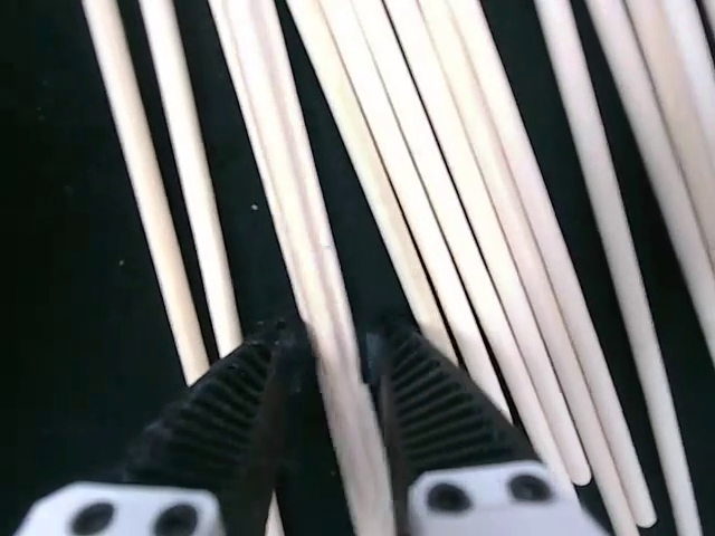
For my depth test, please say which of pixel (562, 131) and pixel (437, 460) is the farther object. Answer: Pixel (562, 131).
What's the range from the camera to pixel (577, 243)? [cm] Answer: 12 cm.
What is the distance between pixel (577, 243) and pixel (178, 112), measured point to point? [cm] Answer: 9 cm.
